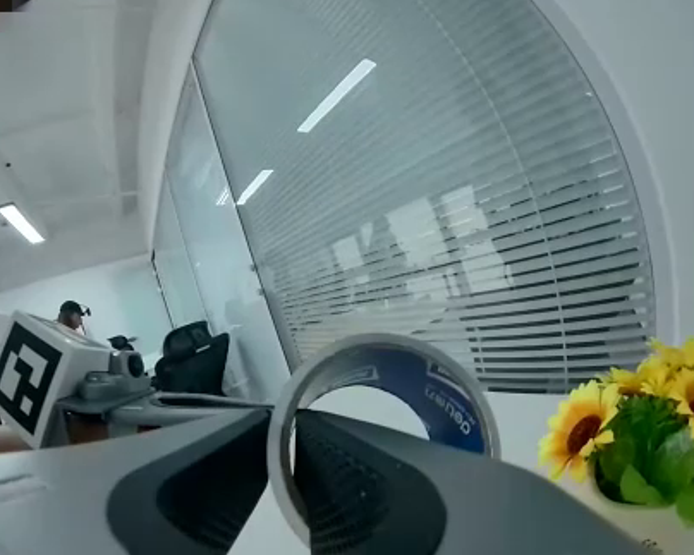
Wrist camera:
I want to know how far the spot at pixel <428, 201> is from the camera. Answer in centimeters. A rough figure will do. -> It's 51 cm away.
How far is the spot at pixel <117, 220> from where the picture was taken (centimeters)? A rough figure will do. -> It's about 357 cm away.
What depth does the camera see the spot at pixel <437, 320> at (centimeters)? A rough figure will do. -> About 57 cm from the camera.
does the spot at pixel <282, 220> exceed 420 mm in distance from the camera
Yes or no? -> yes
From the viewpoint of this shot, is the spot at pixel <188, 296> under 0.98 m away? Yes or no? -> no
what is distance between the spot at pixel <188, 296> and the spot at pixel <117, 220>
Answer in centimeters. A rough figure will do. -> 327 cm
